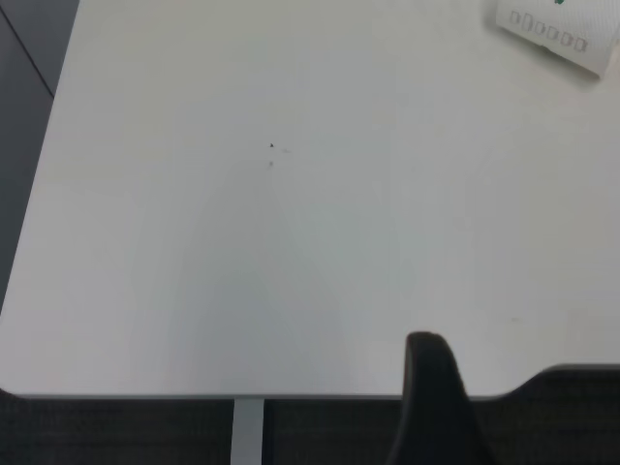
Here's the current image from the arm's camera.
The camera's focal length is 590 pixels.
What's the depth to the surface at 128,191 (inches)? Tell me briefly.
=> In this image, the depth of the surface at 128,191 is roughly 21.2 inches.
What's the depth to the surface at 603,274 (inches)? Tell me briefly.
=> In this image, the depth of the surface at 603,274 is roughly 19.6 inches.
What's the depth to the surface at 338,28 (inches)? Tell me briefly.
=> In this image, the depth of the surface at 338,28 is roughly 24.7 inches.
